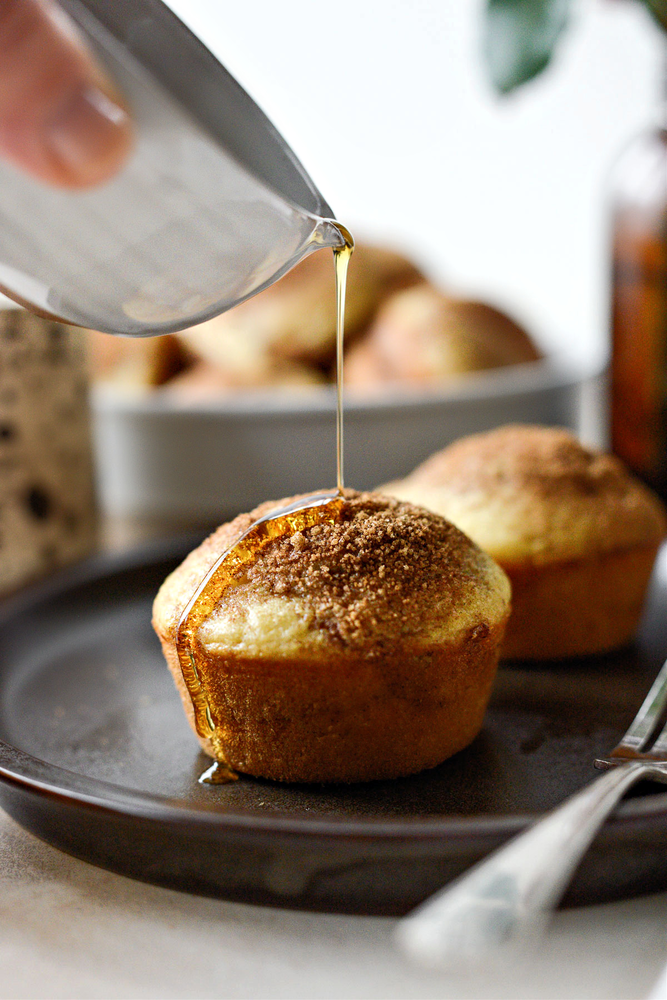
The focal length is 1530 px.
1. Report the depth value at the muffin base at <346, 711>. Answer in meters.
From where the picture was taken, the muffin base at <346, 711> is about 0.315 meters away.
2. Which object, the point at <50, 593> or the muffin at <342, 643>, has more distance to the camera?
In terms of distance to the camera, between the point at <50, 593> and the muffin at <342, 643> the larger belongs to the point at <50, 593>.
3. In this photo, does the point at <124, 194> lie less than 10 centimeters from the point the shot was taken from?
no
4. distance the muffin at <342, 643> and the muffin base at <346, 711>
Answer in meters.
The real-world distance between the muffin at <342, 643> and the muffin base at <346, 711> is approximately 0.016 meters.
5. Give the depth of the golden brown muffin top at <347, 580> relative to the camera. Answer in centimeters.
The golden brown muffin top at <347, 580> lies at roughly 31.8 centimeters from the camera.
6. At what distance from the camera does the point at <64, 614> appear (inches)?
The camera sees the point at <64, 614> at a depth of 16.5 inches.
